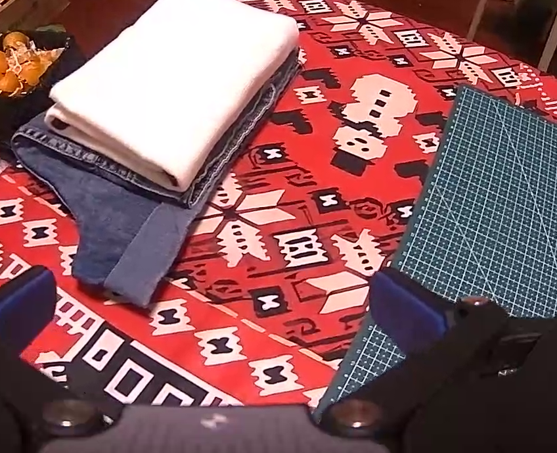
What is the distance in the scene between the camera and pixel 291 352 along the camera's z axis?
0.346 metres

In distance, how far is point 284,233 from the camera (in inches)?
15.74

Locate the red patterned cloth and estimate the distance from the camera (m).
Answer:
(363, 139), 0.463 m

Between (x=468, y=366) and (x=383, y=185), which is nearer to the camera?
(x=468, y=366)

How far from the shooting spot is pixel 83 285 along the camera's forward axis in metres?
0.360

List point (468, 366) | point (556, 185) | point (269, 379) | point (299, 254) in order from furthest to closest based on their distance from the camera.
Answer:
point (556, 185), point (299, 254), point (269, 379), point (468, 366)

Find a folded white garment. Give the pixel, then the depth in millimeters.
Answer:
(177, 81), 387 millimeters

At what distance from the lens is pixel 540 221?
1.365ft

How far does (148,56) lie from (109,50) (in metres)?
0.037

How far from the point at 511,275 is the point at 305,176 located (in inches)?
8.07

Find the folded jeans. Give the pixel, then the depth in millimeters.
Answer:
[127,225], 368 millimeters

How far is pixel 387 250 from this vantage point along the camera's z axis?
0.397m

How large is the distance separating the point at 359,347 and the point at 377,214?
4.81 inches

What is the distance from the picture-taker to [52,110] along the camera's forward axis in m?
0.378

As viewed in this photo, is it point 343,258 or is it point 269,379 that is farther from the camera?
point 343,258

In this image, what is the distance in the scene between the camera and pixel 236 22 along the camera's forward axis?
1.423ft

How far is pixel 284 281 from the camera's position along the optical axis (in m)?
0.377

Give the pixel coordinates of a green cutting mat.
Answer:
(541, 225)

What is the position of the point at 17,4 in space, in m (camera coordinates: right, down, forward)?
(-0.766, -0.641, 1.177)

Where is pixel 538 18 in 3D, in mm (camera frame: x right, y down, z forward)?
(937, -674, 1412)

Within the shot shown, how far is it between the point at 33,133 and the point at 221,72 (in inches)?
7.15
